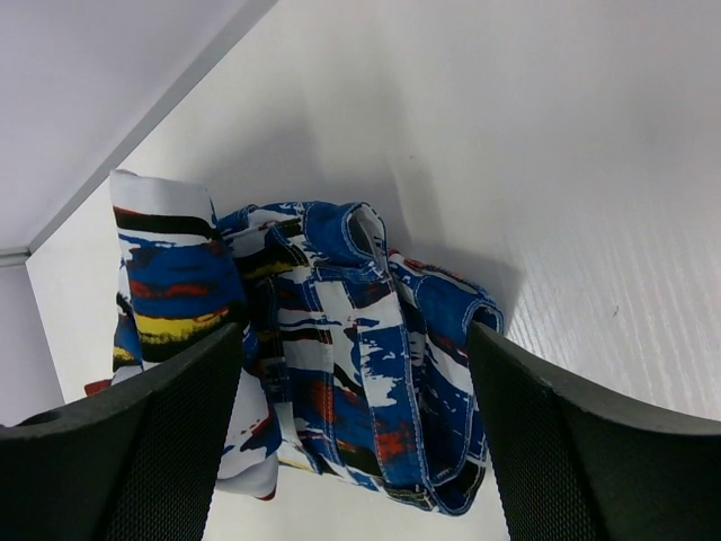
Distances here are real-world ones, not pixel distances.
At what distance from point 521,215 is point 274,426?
0.191 m

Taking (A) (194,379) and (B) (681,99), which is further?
(B) (681,99)

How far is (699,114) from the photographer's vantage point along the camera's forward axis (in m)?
0.187

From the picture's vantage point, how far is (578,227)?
223 mm

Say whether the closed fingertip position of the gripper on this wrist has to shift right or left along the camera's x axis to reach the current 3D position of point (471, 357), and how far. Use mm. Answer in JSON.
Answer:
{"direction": "right", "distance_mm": 39}

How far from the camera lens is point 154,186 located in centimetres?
21.7

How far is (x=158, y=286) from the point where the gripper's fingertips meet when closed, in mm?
124

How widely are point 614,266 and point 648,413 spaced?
0.536 feet

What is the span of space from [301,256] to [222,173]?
17.0cm

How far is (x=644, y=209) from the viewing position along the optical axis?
204mm

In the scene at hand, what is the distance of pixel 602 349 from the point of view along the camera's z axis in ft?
0.737

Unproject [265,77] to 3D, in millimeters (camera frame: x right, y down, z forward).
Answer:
(-73, -153, 344)

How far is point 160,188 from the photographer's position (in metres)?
0.218

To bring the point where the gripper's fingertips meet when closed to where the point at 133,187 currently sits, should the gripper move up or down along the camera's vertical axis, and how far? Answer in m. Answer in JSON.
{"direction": "up", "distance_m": 0.062}

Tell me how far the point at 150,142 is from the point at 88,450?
471 mm

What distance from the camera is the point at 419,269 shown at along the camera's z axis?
260 mm

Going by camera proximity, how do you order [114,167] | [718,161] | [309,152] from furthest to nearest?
[114,167] → [309,152] → [718,161]

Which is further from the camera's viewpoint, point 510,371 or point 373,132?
point 373,132

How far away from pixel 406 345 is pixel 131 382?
171 mm

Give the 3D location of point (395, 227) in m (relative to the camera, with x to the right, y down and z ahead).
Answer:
(0.025, -0.029, 0.291)

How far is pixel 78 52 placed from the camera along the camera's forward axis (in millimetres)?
363

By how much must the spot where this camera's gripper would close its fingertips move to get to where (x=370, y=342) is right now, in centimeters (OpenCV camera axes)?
(0.9, 2.1, 11.1)

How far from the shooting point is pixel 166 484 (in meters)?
0.089

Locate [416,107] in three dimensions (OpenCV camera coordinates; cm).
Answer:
(3.5, -10.0, 26.8)

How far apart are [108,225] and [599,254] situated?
56.1 cm

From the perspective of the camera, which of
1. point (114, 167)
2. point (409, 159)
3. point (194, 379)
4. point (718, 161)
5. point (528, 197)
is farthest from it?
point (114, 167)

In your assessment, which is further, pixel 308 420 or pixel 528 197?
pixel 308 420
